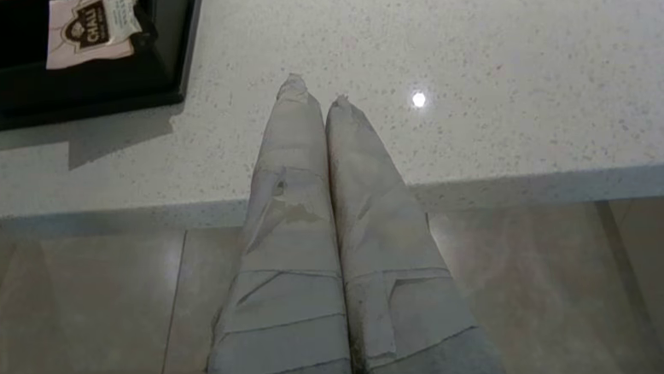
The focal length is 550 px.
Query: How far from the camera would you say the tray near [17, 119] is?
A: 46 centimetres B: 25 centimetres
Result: A
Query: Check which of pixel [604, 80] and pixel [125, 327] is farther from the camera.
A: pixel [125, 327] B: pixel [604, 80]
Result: A
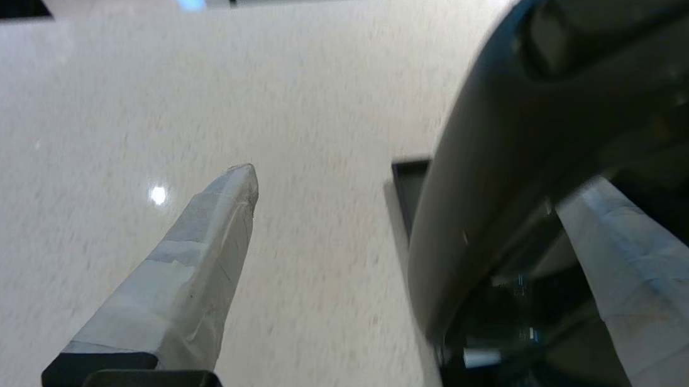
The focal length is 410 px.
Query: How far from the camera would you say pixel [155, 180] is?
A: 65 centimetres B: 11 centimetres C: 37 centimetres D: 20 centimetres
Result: C
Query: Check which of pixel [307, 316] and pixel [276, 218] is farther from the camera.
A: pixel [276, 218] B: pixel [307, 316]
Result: A
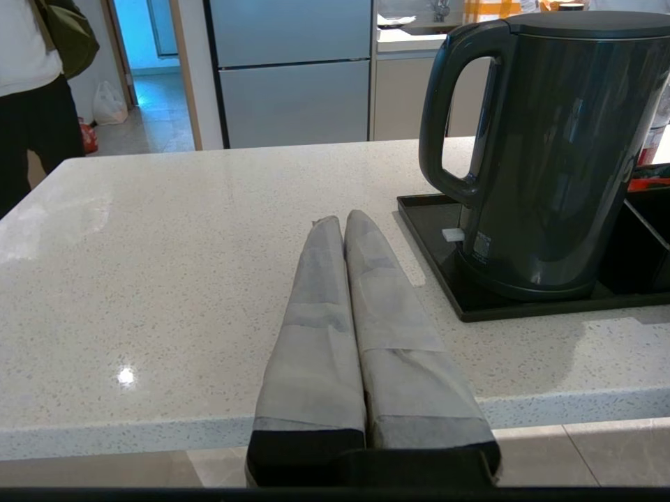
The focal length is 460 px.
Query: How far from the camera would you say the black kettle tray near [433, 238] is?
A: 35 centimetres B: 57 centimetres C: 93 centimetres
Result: B
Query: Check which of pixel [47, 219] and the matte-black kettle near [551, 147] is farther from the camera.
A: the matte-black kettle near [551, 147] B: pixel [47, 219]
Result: B
